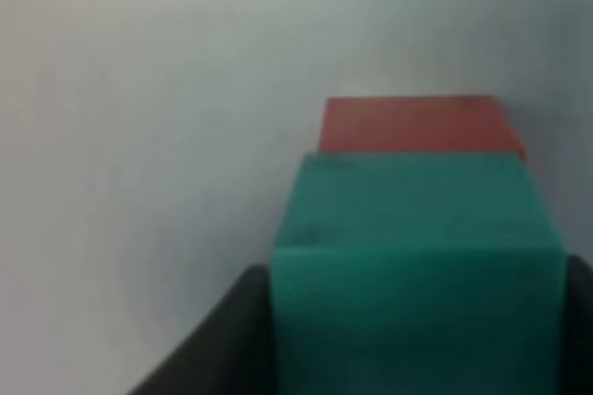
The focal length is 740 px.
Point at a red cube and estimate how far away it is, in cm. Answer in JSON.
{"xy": [416, 124], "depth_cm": 15.6}
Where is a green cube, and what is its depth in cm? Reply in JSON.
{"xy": [416, 250], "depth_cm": 10.8}
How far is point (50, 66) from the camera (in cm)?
16.5
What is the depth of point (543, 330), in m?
0.112
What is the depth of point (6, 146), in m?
0.169
